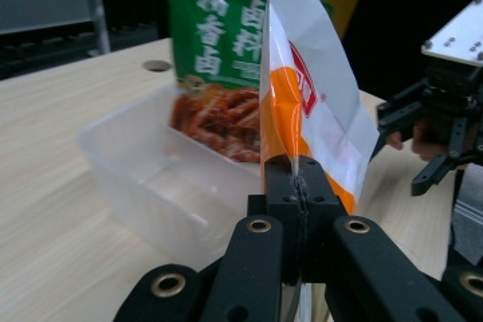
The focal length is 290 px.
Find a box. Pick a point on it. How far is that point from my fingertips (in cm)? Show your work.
Where the fingertips would meet: pixel (289, 180), depth ~ 11.4 cm
Box: pixel (177, 189), depth ~ 31.7 cm
Ahead = object depth - fingertip depth = 31.7 - 11.4 = 20.3 cm
Right of the fingertips ~ -10.4 cm
Down from the fingertips ~ 2.4 cm
Total distance = sqrt(ahead**2 + right**2 + down**2) = sqrt(20.3**2 + (-10.4)**2 + 2.4**2) = 22.9 cm
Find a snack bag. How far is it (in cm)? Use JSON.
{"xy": [317, 124], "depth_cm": 15.0}
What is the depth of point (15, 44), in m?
1.615
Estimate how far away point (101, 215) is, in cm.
27.7
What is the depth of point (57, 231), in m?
0.258
